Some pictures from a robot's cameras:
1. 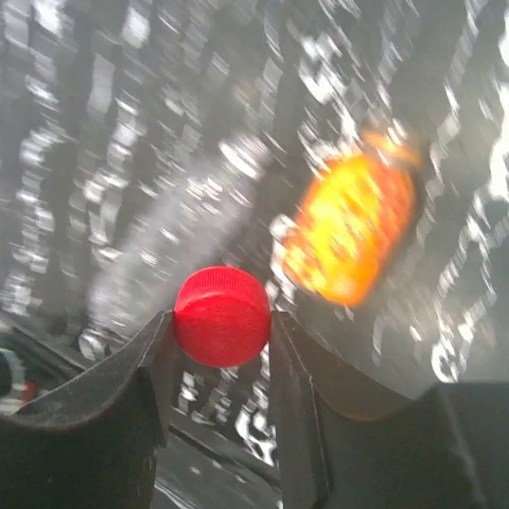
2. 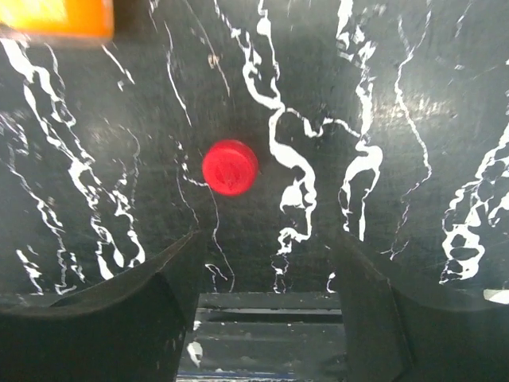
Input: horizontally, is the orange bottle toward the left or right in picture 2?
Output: left
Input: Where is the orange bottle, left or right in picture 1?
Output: right
